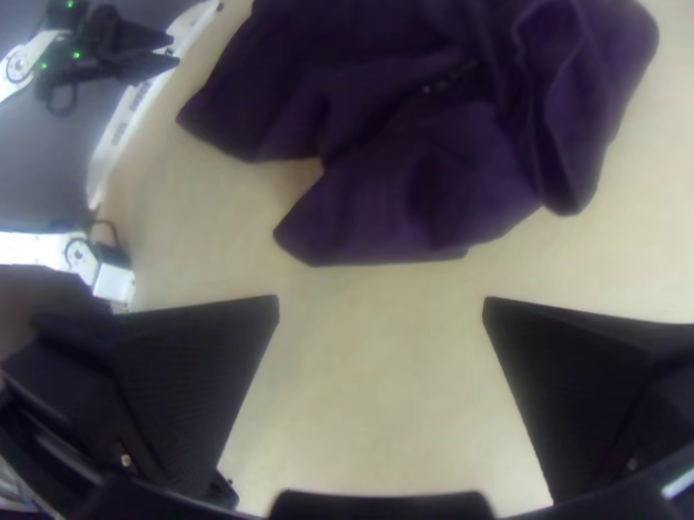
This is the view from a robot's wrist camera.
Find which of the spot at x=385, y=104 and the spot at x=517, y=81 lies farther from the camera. the spot at x=385, y=104
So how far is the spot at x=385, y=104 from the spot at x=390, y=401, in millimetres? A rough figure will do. about 202 mm
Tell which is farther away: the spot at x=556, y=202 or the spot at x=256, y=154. the spot at x=256, y=154
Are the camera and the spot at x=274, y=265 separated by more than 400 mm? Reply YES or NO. NO
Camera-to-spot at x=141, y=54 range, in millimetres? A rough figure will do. about 268 mm
